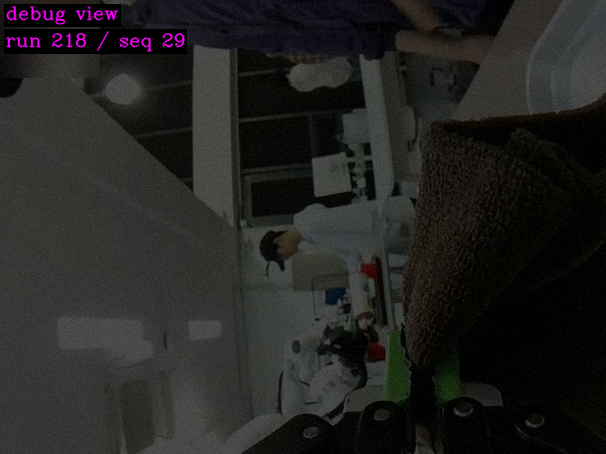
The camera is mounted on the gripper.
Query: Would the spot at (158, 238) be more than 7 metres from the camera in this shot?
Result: No
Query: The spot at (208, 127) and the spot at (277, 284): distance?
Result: 2.43 metres
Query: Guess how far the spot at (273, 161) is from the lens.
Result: 6.99 metres
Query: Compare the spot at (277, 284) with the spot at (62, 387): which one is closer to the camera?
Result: The spot at (62, 387)
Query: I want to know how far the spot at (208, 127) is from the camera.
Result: 6.61 metres
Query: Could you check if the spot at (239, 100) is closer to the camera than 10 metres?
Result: Yes
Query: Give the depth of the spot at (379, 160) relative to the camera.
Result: 2.19 metres
